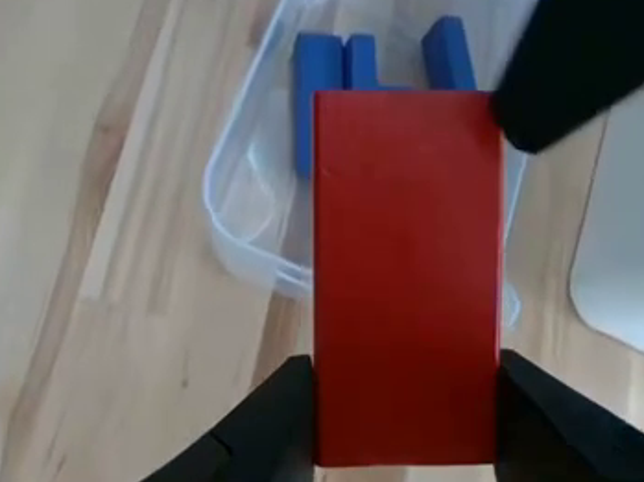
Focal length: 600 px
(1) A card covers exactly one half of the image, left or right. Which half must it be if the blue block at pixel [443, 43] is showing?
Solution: left
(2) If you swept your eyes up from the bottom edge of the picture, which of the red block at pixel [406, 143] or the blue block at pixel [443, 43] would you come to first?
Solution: the red block
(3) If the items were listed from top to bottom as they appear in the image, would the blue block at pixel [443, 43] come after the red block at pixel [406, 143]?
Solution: no
